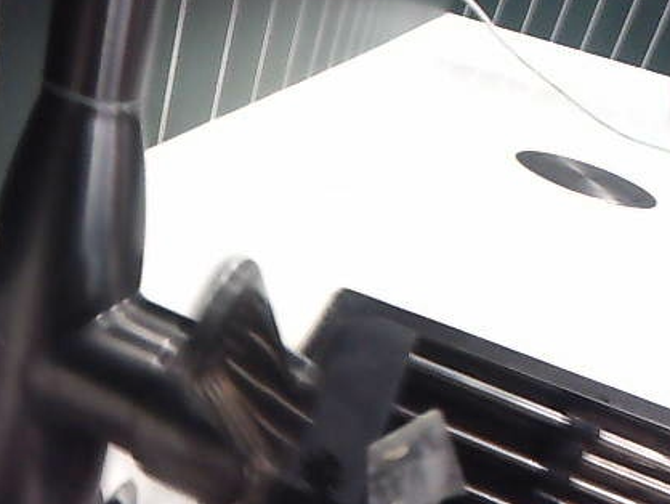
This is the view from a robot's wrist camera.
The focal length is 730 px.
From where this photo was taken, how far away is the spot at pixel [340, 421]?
roughly 0.314 m
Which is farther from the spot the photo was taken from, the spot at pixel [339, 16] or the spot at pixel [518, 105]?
the spot at pixel [518, 105]
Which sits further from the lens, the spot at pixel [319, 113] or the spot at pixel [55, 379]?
the spot at pixel [319, 113]
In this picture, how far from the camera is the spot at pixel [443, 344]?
roughly 0.408 m
